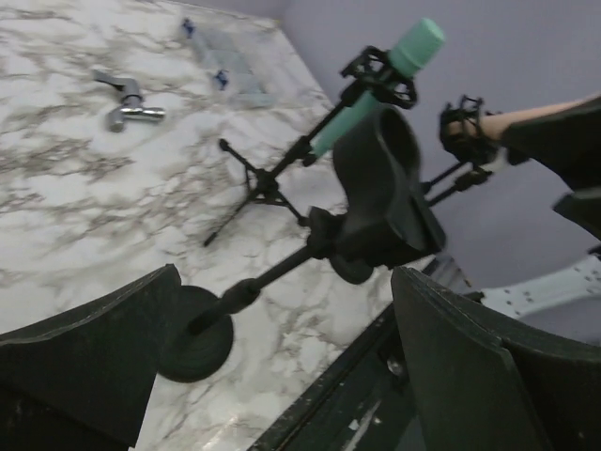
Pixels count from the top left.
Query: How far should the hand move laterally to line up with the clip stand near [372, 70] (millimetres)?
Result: 88mm to the right.
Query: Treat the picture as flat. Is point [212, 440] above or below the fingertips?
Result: Below.
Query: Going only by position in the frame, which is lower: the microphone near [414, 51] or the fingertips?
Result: The fingertips.
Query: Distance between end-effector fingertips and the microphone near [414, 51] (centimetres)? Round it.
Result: 38cm.
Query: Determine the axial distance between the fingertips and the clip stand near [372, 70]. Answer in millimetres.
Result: 337mm.
